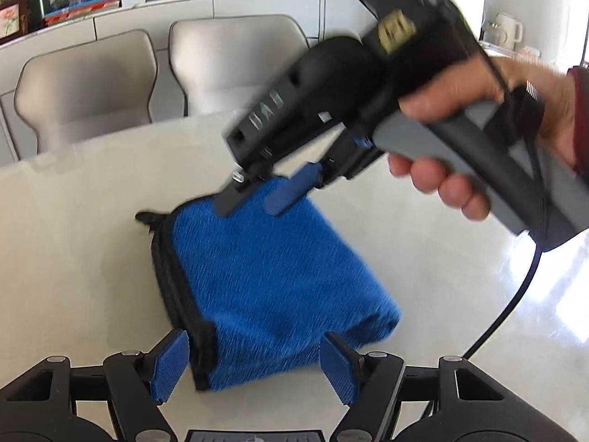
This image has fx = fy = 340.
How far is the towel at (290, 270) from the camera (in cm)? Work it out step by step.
Actual size ≈ 12.5 cm
Edges: (194, 299), (354, 252)
Size in the image = √((354 - 194)² + (299 - 252)²) = 167 px
Distance = focal length · actual size / size in the image = 340 · 12.5 / 167 = 25.4 cm
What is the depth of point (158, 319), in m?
0.242
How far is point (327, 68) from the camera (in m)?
0.117
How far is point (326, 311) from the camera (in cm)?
21.3
